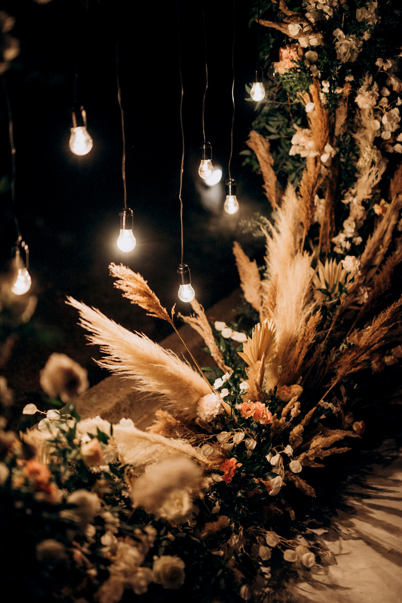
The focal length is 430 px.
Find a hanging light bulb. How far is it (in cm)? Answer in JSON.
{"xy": [22, 271], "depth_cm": 96.3}
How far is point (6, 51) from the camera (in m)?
0.722
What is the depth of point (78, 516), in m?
0.708
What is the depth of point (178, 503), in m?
0.858
